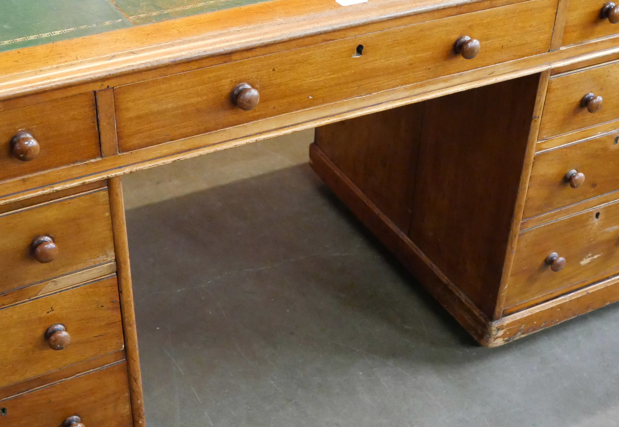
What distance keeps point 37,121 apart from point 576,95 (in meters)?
1.11

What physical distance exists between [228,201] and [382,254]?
51 centimetres

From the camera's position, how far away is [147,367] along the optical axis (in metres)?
2.04

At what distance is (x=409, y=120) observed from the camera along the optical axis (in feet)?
7.22

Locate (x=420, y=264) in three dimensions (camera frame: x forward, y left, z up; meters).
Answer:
(2.29, -0.29, -0.13)

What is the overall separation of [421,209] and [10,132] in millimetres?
1258

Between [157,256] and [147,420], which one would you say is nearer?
[147,420]

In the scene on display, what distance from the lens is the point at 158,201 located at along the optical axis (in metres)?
2.61

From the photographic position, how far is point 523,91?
180 cm

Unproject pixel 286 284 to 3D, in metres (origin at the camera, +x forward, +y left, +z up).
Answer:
(2.31, 0.06, -0.19)

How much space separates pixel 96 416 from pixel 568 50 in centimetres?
115

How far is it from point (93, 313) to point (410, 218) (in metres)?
1.05

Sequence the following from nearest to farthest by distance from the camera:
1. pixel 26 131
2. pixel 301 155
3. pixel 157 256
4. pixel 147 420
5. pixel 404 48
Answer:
pixel 26 131 < pixel 404 48 < pixel 147 420 < pixel 157 256 < pixel 301 155

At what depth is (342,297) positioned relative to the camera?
2.28 metres

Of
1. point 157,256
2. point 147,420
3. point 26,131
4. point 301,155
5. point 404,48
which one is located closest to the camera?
point 26,131

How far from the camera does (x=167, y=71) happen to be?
51.4 inches

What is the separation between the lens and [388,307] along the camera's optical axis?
2260mm

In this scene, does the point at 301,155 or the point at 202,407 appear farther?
the point at 301,155

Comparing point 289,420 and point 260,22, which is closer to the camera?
point 260,22

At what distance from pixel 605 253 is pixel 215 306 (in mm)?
966

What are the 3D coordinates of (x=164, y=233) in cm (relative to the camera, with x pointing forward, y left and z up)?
(247, 42, -6)

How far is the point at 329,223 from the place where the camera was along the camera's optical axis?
8.35ft

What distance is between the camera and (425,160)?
2182 millimetres
